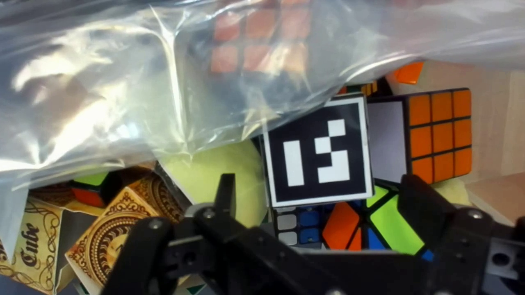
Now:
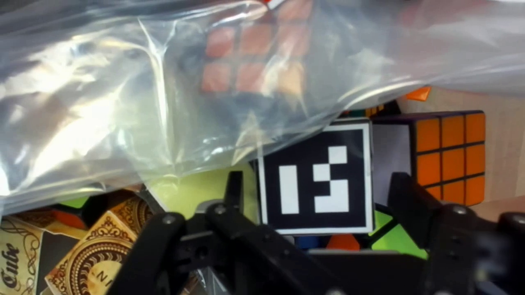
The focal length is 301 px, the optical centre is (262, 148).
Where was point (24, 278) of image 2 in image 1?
[44, 256]
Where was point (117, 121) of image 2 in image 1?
[133, 102]
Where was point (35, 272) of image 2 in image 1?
[55, 249]
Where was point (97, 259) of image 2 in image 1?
[116, 234]
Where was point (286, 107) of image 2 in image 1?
[291, 84]
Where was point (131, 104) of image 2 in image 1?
[146, 85]
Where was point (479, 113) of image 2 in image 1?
[465, 90]
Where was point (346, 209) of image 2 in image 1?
[347, 178]
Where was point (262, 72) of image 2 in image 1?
[267, 53]
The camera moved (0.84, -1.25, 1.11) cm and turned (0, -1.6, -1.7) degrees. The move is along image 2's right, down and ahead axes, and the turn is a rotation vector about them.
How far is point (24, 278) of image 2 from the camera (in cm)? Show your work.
Match in image 1: (44, 256)
Lens distortion: small
With the camera's turn undone = (44, 256) rotated by (0, 1.6, 1.7) degrees = (54, 248)
Shift in x = 54 - 24 = 30 px
Pixels from centre = 54 - 262 = -208 px
Depth = (focal length * move right - pixels from centre * move ahead) / shift = (301 * 0.84 - (-208) * 1.11) / 30 = (252.84 - (-230.88)) / 30 = 483.72 / 30 = 16.1 cm
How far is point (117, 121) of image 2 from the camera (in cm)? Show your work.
Match in image 1: (133, 102)
Lens distortion: small
With the camera's turn undone = (133, 102) rotated by (0, 1.6, 1.7) degrees = (144, 99)
Shift in x = 144 - 117 = 27 px
Pixels from centre = 144 - 262 = -118 px
Depth = (focal length * move right - pixels from centre * move ahead) / shift = (301 * 0.84 - (-118) * 1.11) / 27 = (252.84 - (-130.98)) / 27 = 383.82 / 27 = 14.2 cm
